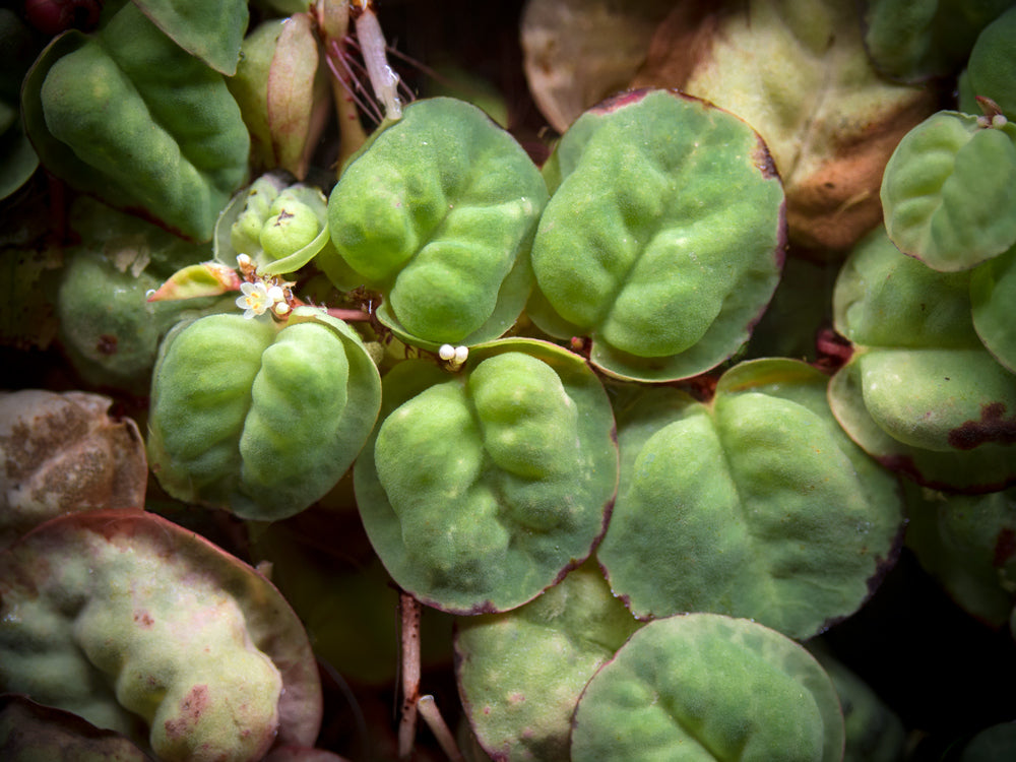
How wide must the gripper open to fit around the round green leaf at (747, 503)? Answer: The width across the round green leaf at (747, 503) works out to 0.015 meters.
